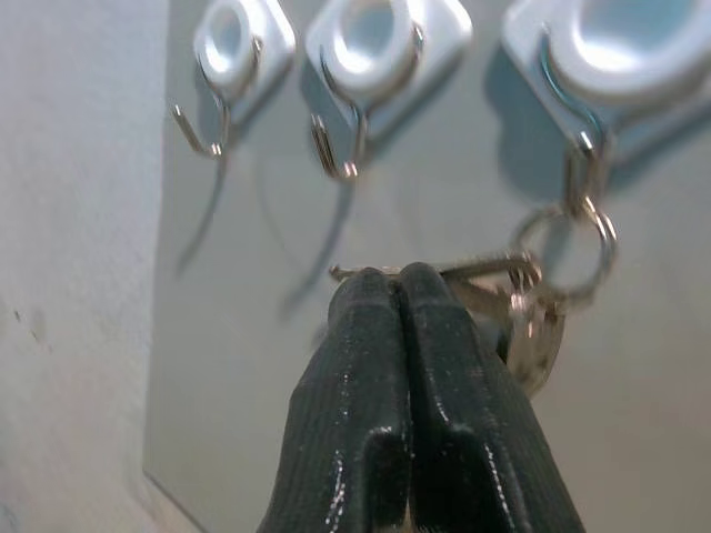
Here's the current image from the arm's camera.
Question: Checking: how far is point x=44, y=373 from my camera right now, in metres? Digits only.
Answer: 0.285

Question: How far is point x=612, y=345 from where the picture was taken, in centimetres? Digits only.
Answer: 8.6

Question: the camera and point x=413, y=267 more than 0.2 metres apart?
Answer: No

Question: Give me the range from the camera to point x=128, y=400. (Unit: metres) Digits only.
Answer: 0.219

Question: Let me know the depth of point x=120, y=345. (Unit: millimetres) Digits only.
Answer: 220

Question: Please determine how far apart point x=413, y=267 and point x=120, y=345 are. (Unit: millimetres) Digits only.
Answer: 179

